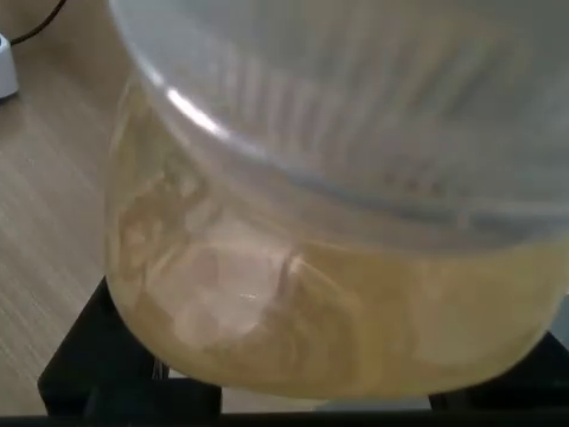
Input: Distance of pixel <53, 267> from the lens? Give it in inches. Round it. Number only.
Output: 13
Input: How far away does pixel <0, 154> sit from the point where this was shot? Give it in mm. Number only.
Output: 340
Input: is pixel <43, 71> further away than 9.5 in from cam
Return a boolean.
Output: True
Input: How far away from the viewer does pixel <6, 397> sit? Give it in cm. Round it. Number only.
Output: 28
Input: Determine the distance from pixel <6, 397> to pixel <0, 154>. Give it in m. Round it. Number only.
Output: 0.22
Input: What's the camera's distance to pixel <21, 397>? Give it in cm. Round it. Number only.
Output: 28
